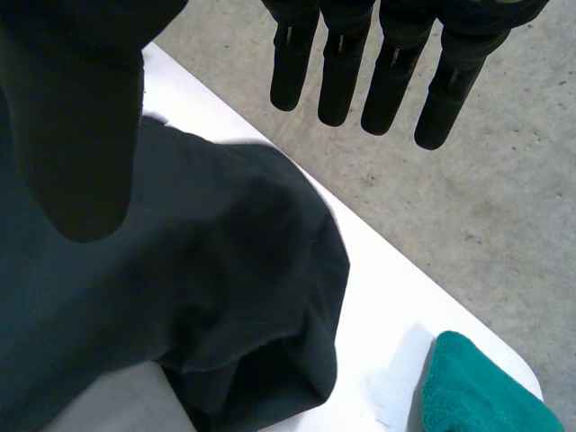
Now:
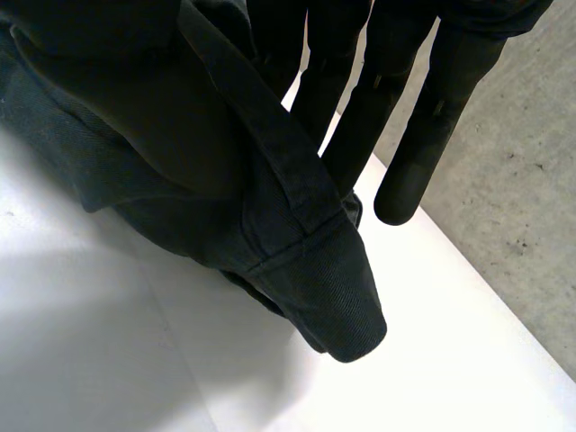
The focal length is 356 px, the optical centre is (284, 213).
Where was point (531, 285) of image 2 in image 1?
[383, 207]
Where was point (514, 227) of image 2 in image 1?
[363, 165]
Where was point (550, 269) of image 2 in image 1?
[392, 192]
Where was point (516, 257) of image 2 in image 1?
[369, 189]
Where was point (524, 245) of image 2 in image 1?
[372, 178]
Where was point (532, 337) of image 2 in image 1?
[388, 245]
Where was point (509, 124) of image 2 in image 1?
hidden
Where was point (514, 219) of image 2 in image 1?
[362, 159]
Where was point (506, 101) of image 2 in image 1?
hidden
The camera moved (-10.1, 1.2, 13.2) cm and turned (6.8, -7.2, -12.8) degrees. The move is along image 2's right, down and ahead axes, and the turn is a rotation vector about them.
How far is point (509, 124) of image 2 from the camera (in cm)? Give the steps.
Same point in image 1: hidden, so can't triangulate
Estimated depth ~ 51.2 cm
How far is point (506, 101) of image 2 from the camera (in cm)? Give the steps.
Same point in image 1: hidden, so can't triangulate
Estimated depth ~ 50.8 cm
